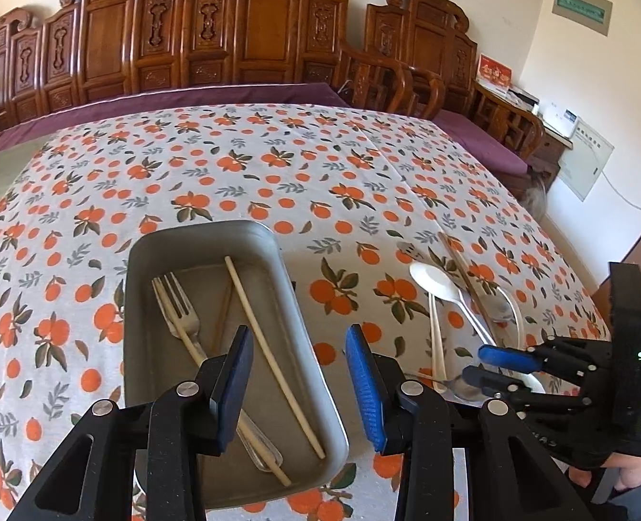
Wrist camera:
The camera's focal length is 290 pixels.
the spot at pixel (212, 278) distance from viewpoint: 25.8 cm.
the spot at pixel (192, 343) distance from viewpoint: 20.0 cm.
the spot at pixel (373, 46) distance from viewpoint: 108.9 cm.
